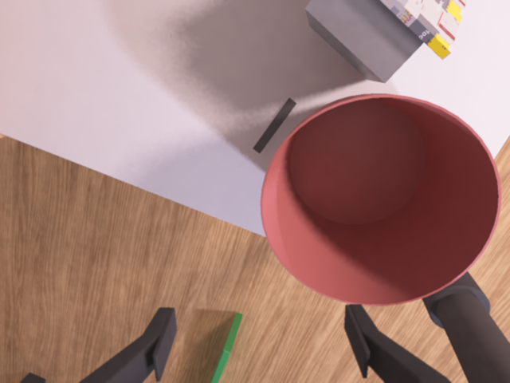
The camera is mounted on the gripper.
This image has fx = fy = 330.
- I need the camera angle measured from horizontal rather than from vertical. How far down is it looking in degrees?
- 67 degrees
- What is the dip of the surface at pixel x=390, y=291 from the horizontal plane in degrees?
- 88 degrees
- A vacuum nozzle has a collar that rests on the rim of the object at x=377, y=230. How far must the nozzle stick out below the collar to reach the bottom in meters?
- 0.177 meters
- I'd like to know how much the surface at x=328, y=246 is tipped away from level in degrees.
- 85 degrees
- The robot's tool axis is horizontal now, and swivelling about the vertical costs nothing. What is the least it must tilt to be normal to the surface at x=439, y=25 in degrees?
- 30 degrees
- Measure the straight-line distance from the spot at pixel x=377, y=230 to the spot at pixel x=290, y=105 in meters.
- 0.226 meters
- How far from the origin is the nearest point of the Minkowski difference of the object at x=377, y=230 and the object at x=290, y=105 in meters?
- 0.026 meters
